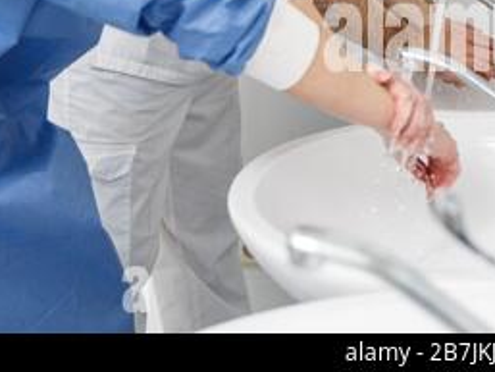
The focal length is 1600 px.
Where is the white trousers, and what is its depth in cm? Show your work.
Position in the image: (164, 184)
Edges: (122, 74), (216, 322)
Size in the image = √((216 - 122)² + (322 - 74)²) = 265 px
Actual size ≈ 51.4 cm
Depth = focal length × actual size / size in the image = 1600 × 51.4 / 265 = 310.3 cm
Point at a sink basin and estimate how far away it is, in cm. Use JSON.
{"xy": [415, 318], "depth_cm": 197.3}
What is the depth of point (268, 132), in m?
3.581
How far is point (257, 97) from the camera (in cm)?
357.2
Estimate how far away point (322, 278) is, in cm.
209.6
